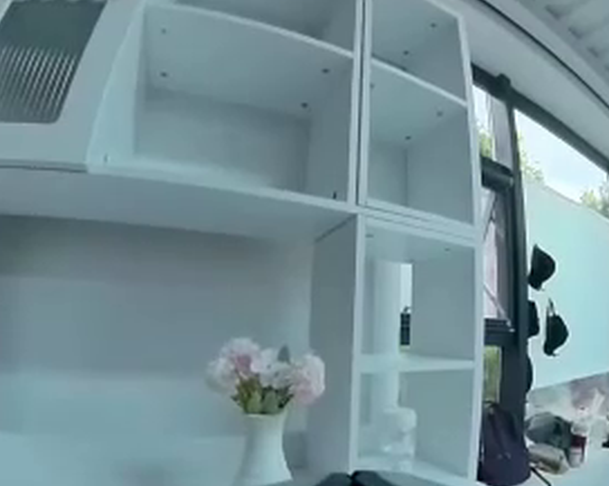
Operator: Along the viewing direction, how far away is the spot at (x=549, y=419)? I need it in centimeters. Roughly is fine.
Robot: about 131 cm
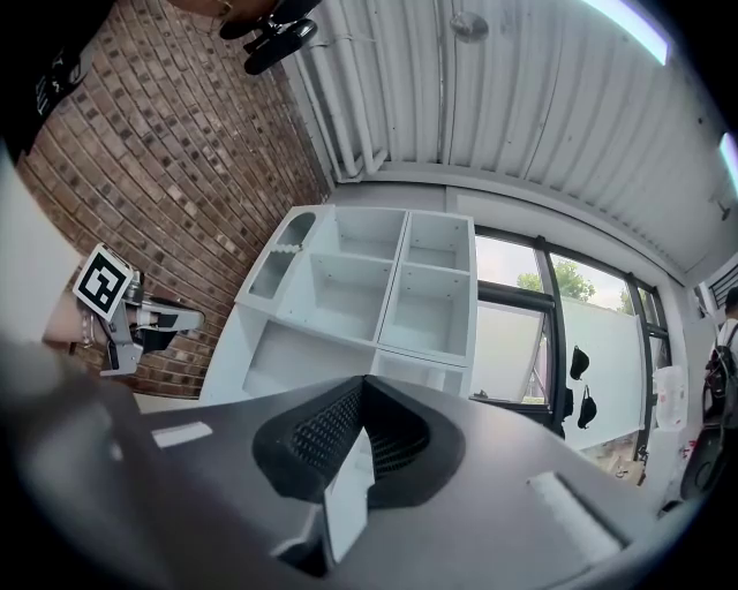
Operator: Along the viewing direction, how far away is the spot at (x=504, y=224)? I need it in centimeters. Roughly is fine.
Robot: about 131 cm
